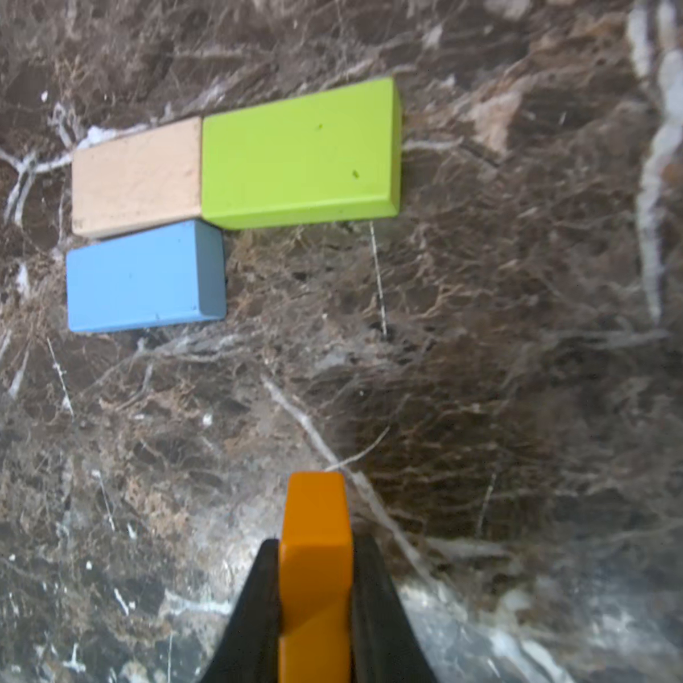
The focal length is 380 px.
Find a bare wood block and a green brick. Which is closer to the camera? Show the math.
Bare wood block: pixel (139, 174), depth ≈ 13.1 cm
Green brick: pixel (302, 157), depth ≈ 10.8 cm
Comparison: 10.8 < 13.1
Closer: green brick
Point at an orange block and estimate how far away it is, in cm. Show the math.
Position in the image: (317, 537)
Opposite edges: (279, 577), (352, 577)
Size in pixels = 352 - 279 = 73 px
Real size ≈ 1.5 cm
Depth = focal length × real size / size in pixels = 380 × 1.5 / 73 = 7.8 cm
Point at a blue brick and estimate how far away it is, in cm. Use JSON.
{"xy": [146, 278], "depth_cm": 12.8}
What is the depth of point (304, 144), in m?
0.107
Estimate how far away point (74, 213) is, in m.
0.142
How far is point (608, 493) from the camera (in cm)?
9.4
